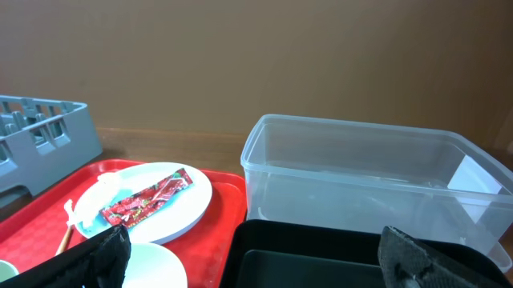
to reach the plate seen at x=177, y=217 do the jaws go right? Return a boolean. false
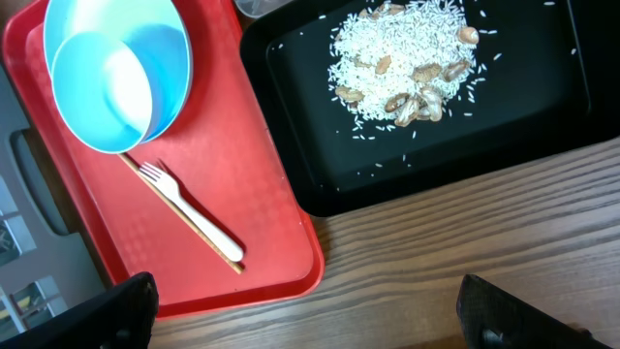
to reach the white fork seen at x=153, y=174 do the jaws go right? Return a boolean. false
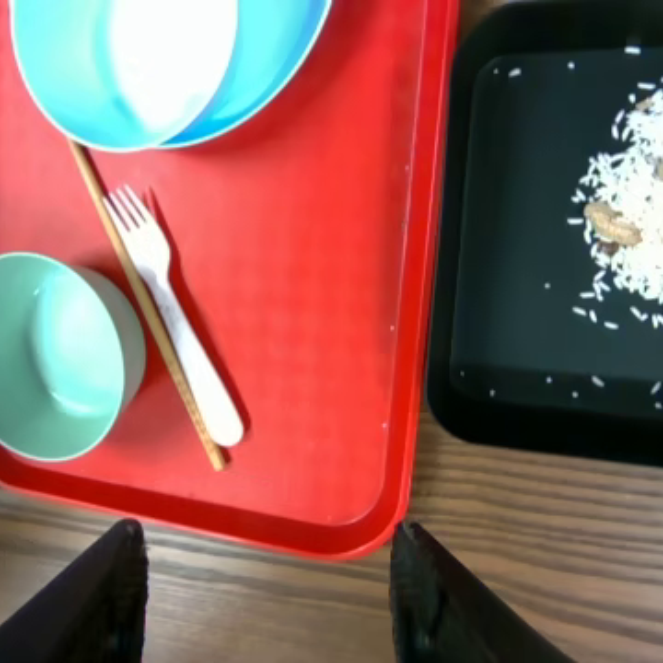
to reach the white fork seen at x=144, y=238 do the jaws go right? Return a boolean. false
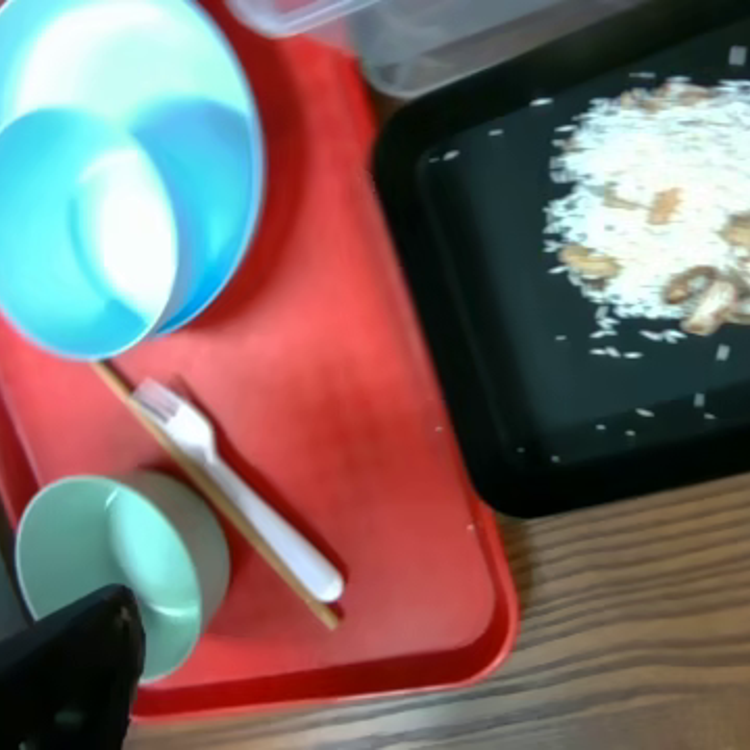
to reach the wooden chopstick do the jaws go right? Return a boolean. false
